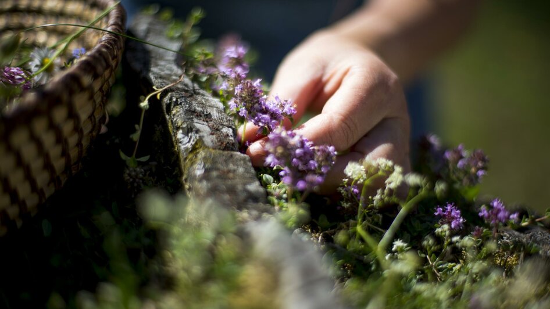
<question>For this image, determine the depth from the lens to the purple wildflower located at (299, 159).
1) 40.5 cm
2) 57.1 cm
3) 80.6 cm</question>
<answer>1</answer>
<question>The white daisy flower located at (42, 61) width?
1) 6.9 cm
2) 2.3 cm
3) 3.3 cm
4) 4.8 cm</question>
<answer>2</answer>
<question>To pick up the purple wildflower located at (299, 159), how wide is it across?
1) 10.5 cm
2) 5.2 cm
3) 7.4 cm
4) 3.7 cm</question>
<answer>4</answer>
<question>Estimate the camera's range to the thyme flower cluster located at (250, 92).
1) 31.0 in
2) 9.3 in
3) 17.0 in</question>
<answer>3</answer>
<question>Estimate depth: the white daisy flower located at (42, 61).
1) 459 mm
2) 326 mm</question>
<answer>1</answer>
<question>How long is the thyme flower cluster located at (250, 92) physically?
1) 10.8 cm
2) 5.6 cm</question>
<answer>2</answer>
